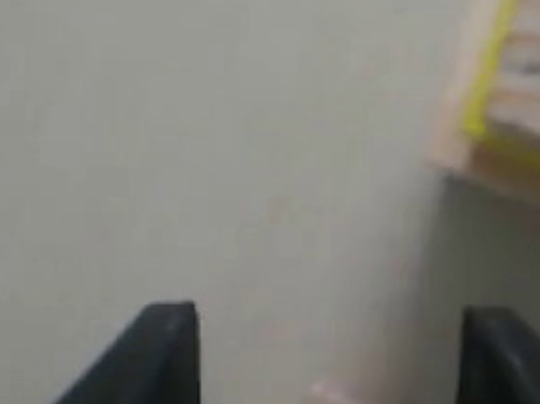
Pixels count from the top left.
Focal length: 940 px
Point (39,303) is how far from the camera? I'd estimate 436 millimetres.
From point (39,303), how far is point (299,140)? Approximately 139 millimetres.
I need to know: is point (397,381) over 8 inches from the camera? Yep.
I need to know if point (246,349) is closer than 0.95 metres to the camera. Yep.
